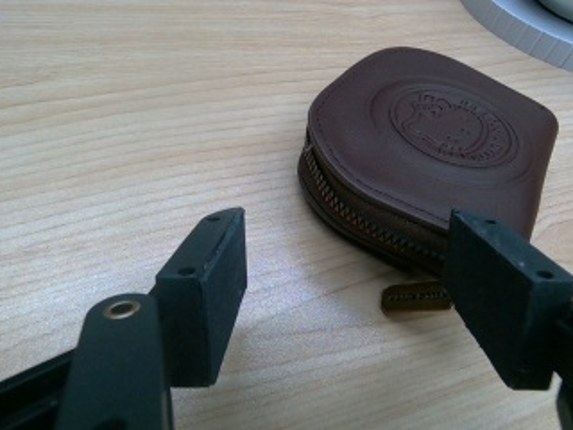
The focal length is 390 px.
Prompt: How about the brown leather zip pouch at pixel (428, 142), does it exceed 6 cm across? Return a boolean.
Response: true

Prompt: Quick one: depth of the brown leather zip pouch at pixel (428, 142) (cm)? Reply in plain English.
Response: The depth is 13.6 cm.

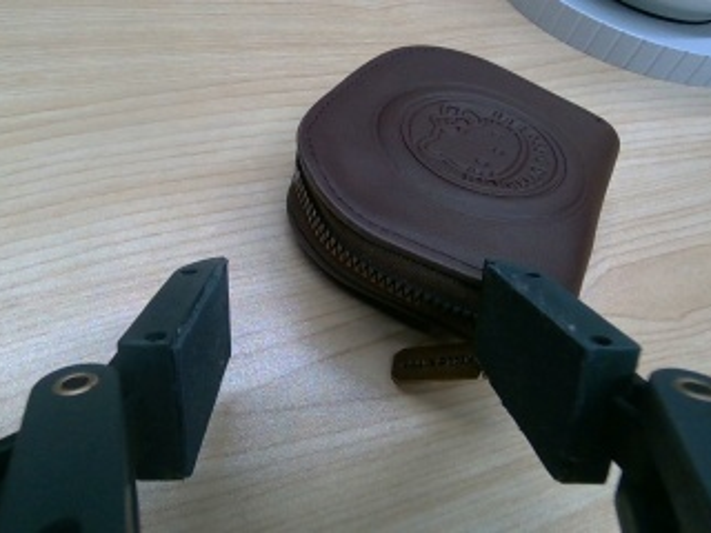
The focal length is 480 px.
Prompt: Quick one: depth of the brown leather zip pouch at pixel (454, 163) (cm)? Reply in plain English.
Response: The depth is 13.4 cm.

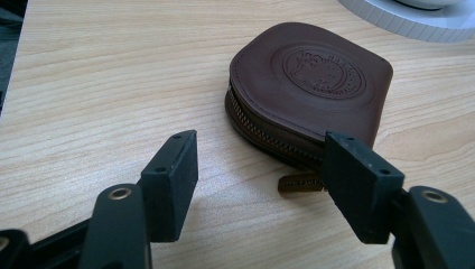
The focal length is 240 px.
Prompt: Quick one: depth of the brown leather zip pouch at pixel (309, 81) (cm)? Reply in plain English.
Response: The depth is 13.3 cm.

